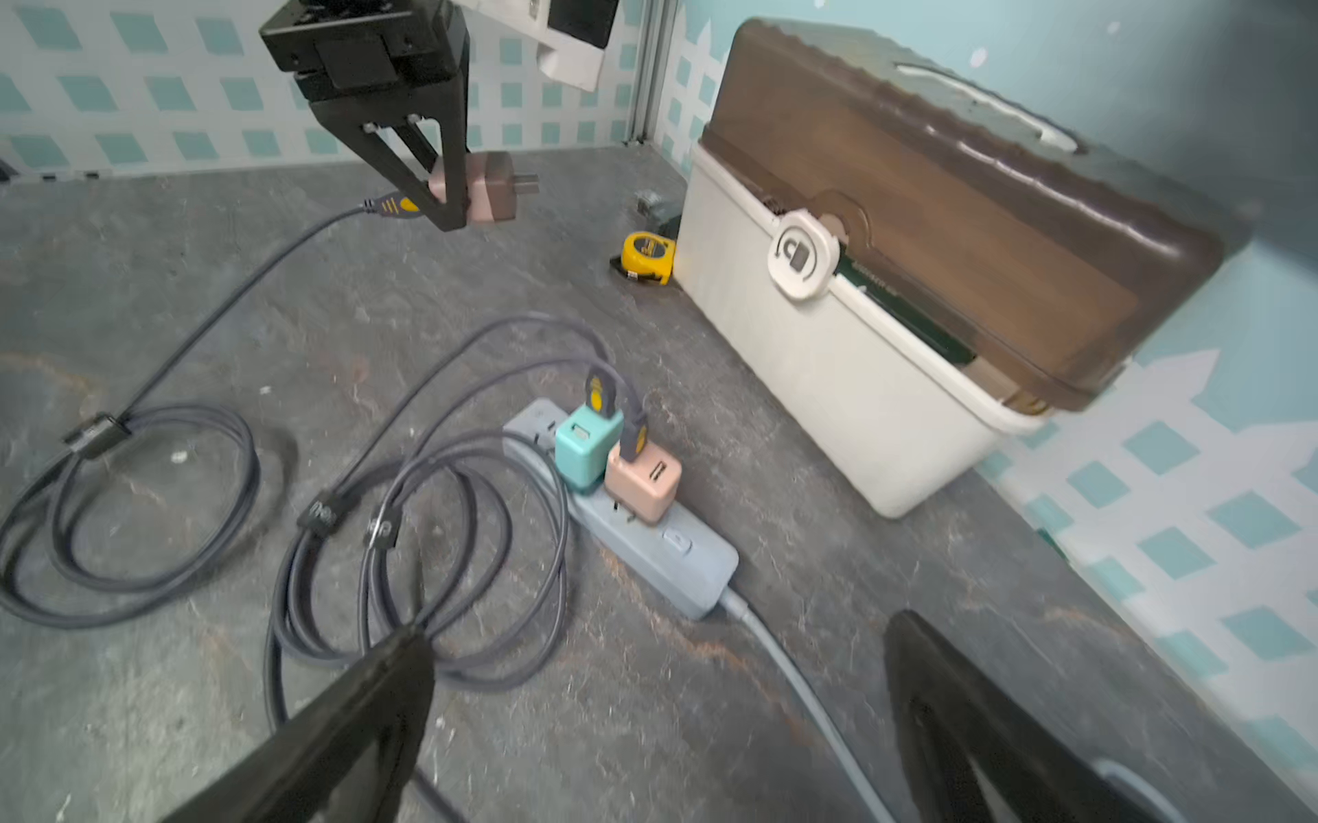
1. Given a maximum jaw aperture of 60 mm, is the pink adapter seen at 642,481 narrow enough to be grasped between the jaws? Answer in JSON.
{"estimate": true}
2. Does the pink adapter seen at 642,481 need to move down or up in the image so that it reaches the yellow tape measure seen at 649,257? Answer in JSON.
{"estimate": "up"}
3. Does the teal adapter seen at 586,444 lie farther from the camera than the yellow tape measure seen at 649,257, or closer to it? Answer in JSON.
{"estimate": "closer"}
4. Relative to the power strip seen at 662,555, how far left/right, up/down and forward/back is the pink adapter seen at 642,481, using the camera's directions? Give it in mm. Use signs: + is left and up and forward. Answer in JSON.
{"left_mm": 12, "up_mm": 46, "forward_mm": -22}
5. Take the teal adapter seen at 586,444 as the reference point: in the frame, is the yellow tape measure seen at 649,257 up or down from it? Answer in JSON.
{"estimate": "up"}
